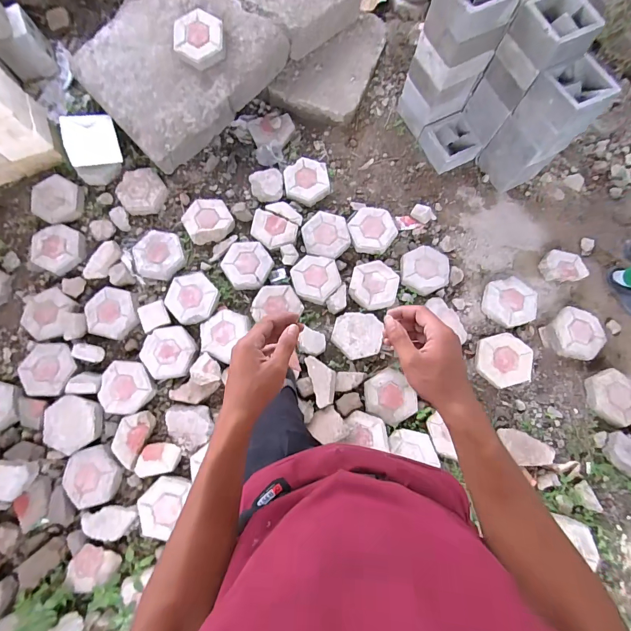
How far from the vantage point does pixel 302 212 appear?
5.381ft

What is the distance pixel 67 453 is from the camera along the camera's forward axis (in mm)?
1363

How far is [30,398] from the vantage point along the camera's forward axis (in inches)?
55.86

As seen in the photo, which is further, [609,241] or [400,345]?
[609,241]

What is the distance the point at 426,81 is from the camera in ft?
4.854

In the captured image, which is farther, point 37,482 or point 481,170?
point 481,170

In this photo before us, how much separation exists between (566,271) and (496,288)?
0.990 feet

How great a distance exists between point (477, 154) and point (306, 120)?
0.803m

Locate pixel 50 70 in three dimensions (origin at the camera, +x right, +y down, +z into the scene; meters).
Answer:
(-1.305, -1.210, 1.802)

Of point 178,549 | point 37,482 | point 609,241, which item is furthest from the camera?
point 609,241

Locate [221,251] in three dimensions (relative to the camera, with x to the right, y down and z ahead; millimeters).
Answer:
(-402, -276, 1569)

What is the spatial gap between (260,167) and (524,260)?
4.061ft

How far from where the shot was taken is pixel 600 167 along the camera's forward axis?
164.3 centimetres

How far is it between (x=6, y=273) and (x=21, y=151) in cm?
52.1

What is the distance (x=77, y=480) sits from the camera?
1.327 meters

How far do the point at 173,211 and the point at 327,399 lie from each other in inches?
42.64

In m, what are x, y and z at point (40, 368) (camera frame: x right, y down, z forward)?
(-1.075, 0.207, 1.427)

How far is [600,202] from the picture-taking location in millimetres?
1623

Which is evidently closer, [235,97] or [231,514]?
[231,514]

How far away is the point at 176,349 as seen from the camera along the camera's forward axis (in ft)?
4.741

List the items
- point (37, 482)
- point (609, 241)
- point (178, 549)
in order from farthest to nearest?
point (609, 241)
point (37, 482)
point (178, 549)

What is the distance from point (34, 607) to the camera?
1.184m

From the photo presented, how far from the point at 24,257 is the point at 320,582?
6.469 feet
